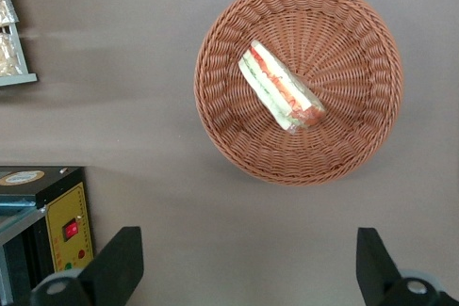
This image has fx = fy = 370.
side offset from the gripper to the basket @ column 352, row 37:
right: 122 mm
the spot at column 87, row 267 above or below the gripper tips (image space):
below
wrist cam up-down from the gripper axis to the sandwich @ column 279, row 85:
up: 40 mm
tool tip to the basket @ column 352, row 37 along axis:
394 mm
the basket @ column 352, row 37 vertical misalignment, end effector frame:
up: 104 mm
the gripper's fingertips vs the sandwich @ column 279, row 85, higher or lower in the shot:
lower
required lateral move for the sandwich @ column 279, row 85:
right
